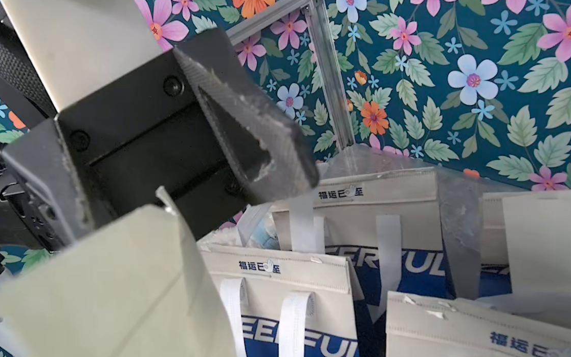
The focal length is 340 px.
Going straight from the surface at (47, 125) to the surface at (289, 327) covers 27.2 centimetres.
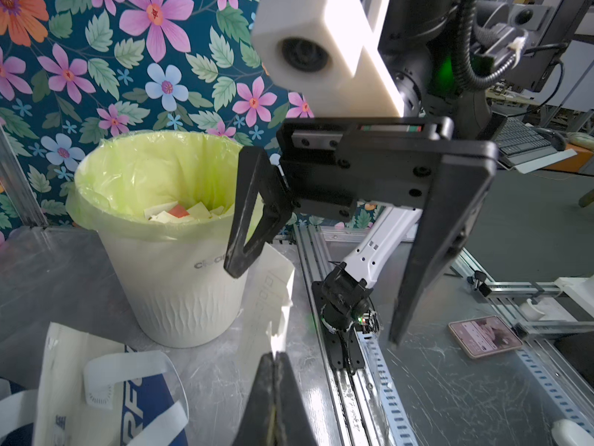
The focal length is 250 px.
Going straight from the bin near (166, 277) to the surface at (0, 303) covers 43.5 centimetres.
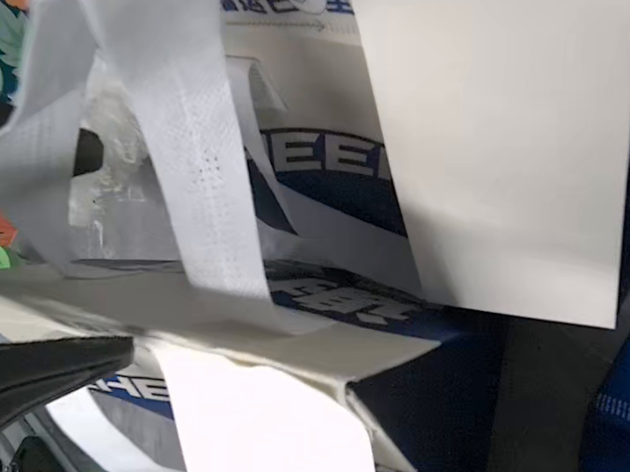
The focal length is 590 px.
Going straight from the surface at (605, 197) to the surface at (289, 170) covers 12.7 centimetres.
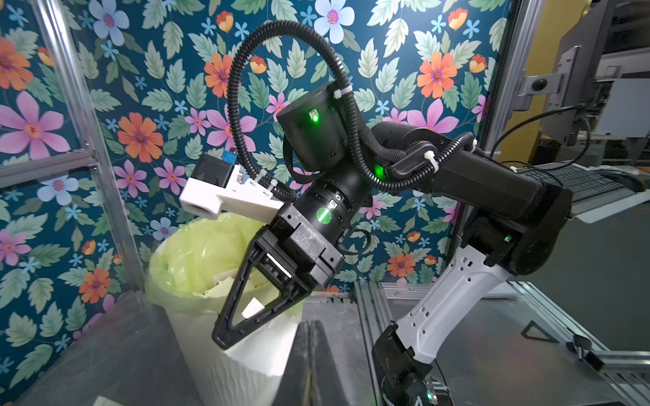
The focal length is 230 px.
Going straight from the surface at (343, 36) to the yellow-green liner near (197, 253) covers 54.6 centimetres.
